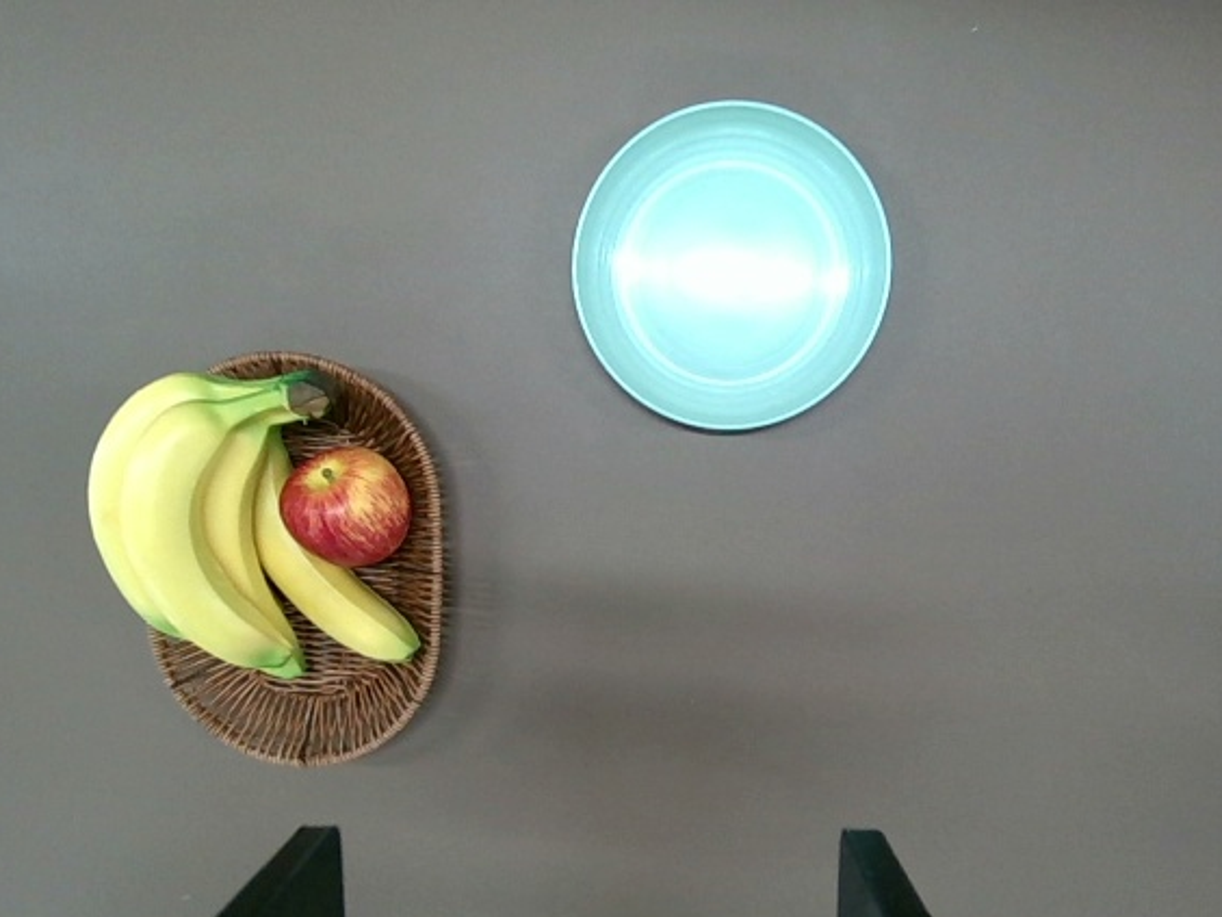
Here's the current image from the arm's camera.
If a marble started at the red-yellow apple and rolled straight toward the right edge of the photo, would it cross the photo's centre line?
yes
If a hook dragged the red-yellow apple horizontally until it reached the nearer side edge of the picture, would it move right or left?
left
